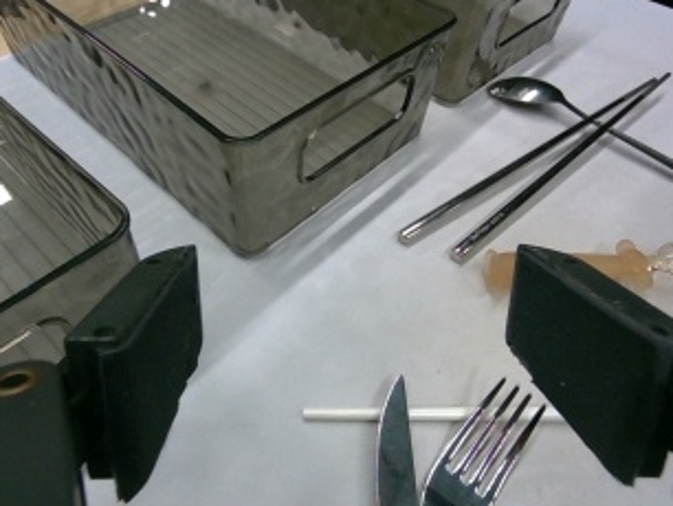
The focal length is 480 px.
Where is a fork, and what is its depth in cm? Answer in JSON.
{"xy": [465, 478], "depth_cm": 18.1}
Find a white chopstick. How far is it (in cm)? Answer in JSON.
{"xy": [313, 412], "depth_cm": 19.4}
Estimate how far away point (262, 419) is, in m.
0.19
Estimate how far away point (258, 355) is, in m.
0.21
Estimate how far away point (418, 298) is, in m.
0.23
